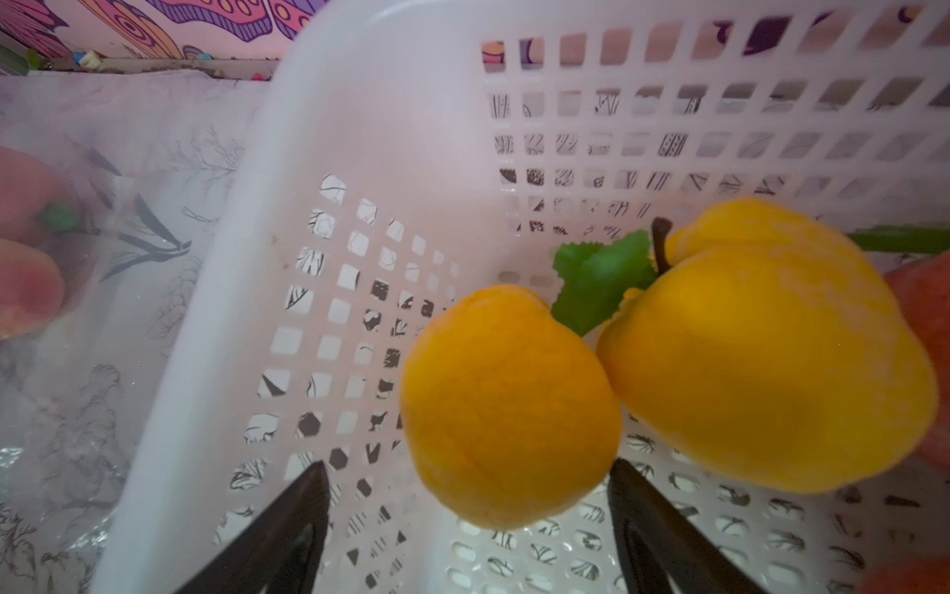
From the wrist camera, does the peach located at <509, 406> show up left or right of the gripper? That's right.
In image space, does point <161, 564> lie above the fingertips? No.
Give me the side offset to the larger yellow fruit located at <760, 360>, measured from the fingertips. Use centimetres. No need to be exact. 7 cm right, approximately.
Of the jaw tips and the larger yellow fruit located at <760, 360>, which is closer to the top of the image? The larger yellow fruit located at <760, 360> is nearer the top of the image than the jaw tips.
